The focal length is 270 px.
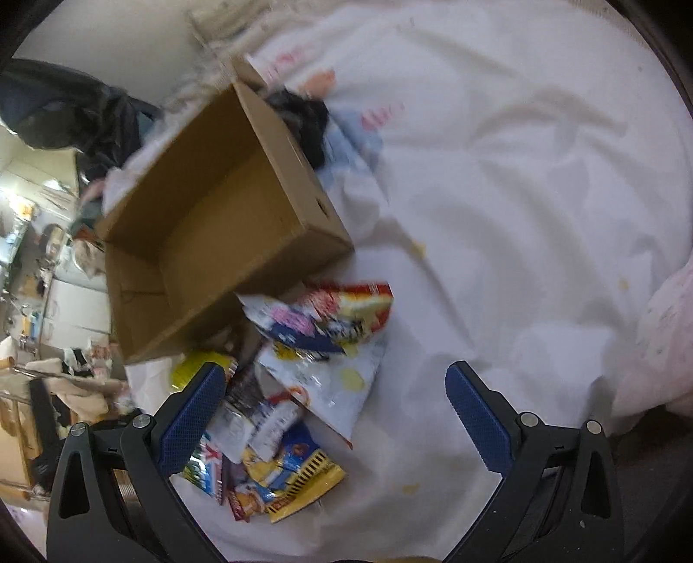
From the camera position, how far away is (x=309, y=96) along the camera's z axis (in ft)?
1.05

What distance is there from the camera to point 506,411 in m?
0.07

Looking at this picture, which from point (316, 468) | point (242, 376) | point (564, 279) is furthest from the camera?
point (242, 376)

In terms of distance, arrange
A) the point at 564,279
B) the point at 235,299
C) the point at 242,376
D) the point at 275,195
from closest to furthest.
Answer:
1. the point at 564,279
2. the point at 235,299
3. the point at 242,376
4. the point at 275,195

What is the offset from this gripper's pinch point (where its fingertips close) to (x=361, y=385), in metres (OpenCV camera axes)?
(0.015, 0.021, 0.022)

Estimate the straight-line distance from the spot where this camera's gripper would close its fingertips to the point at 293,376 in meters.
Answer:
0.04

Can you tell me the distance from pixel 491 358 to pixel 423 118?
21.7 centimetres

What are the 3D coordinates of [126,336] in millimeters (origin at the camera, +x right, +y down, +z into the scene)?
(-257, 59, 251)

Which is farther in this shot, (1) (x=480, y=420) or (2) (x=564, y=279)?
(2) (x=564, y=279)

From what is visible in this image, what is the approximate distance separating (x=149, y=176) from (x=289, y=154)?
17.5cm

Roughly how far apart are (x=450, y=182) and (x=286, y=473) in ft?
0.82

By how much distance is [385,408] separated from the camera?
16.8 cm

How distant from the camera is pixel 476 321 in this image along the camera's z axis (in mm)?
155

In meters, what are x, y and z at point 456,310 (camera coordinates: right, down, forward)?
(0.080, 0.015, 0.163)

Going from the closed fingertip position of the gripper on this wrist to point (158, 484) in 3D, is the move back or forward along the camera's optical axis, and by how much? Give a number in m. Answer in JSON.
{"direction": "back", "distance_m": 0.090}

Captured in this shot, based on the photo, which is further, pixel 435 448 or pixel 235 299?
pixel 235 299

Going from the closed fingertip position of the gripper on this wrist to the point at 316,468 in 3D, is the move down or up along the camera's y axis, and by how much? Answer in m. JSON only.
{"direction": "down", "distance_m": 0.088}

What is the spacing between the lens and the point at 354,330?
0.526ft

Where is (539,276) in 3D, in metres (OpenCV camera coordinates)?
(0.130, -0.007, 0.134)

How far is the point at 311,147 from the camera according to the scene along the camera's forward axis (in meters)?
0.26

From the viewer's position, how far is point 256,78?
0.838 feet

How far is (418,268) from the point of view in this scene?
185mm

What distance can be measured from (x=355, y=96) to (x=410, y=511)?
0.41 meters

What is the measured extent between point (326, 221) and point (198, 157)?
0.620 feet

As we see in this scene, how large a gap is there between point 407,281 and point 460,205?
0.07 meters

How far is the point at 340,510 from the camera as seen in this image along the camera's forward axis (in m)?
0.15

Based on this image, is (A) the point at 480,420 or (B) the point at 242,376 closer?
(A) the point at 480,420
